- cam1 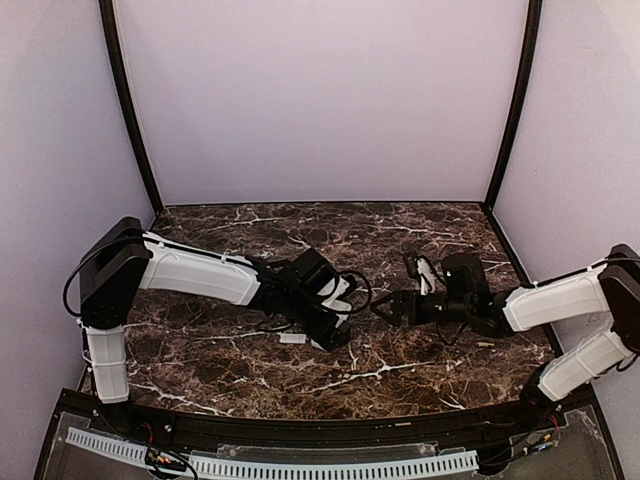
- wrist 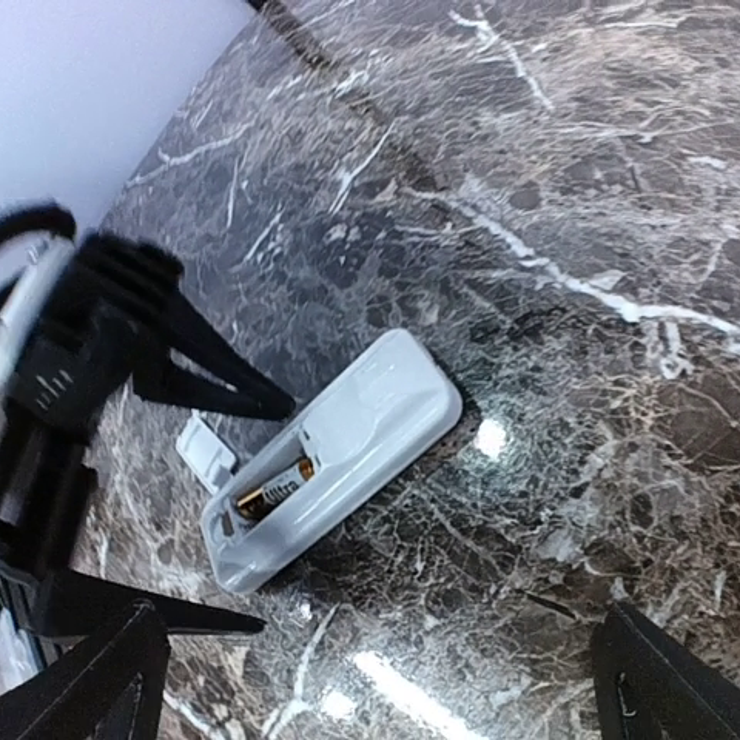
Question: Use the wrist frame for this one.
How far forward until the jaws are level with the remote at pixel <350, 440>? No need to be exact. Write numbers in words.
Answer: four inches

